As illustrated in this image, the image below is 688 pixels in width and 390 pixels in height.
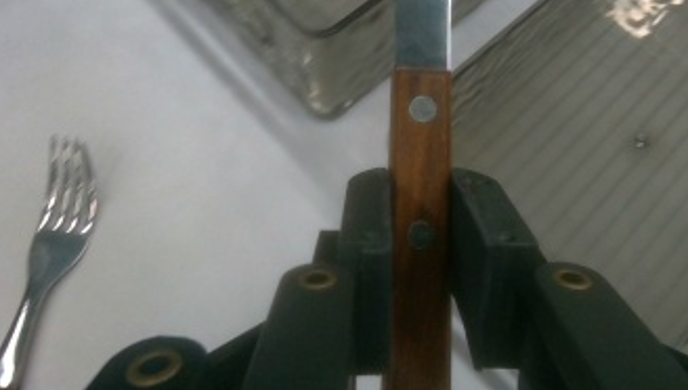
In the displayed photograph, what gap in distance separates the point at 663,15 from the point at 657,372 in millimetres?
293

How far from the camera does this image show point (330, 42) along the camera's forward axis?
0.558 feet

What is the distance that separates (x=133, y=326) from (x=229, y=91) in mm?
121

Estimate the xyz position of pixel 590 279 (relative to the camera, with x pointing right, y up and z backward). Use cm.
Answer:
(3.7, -1.3, -6.5)

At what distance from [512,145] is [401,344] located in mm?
176

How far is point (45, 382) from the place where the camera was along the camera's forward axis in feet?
0.672

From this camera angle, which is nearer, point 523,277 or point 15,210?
point 523,277

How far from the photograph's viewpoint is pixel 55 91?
24.2cm

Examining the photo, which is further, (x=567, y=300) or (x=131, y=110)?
(x=131, y=110)

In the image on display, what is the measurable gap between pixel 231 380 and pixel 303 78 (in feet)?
0.536

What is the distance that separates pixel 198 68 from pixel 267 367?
22.4 cm

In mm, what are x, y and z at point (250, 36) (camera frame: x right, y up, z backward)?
(-46, 78, -226)

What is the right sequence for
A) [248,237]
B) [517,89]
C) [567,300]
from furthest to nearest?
1. [517,89]
2. [248,237]
3. [567,300]

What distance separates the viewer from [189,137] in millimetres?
236

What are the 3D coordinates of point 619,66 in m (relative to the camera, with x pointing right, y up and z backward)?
(0.159, 0.074, -0.247)

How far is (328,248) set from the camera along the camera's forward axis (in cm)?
8.2

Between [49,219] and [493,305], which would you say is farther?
[49,219]

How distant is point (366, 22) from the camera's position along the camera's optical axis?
175 millimetres

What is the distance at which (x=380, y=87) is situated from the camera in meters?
0.243

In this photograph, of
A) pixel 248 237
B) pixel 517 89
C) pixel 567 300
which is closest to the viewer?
pixel 567 300

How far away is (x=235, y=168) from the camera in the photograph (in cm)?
23.1

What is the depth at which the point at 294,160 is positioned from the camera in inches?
9.14

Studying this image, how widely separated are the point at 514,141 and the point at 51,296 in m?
0.233
